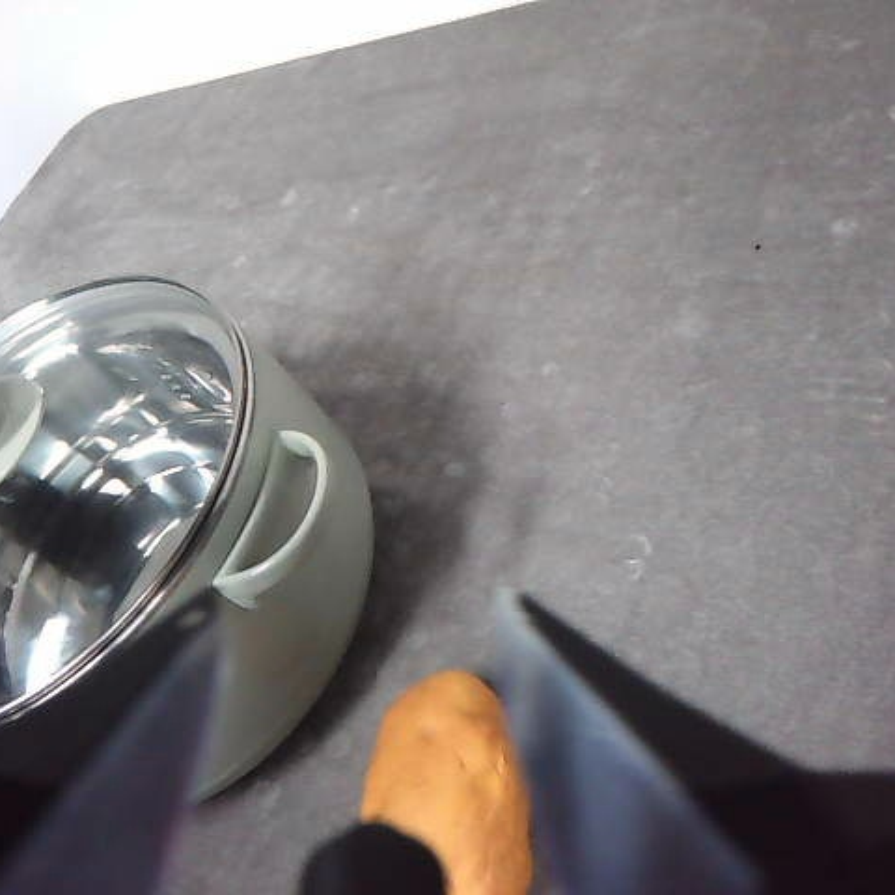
Prompt: In the wrist camera's image, what's the vertical gap between the potato at (457, 772) and the gripper's pointing direction?
Response: Down by 15.0 centimetres

Prompt: What lateral offset separates the potato at (457, 772) from the gripper's fingertips?
Response: Right by 3.5 centimetres

Prompt: Would the gripper still be short of the potato at (457, 772) after advancing 20 centimetres in the direction it points?
Response: No

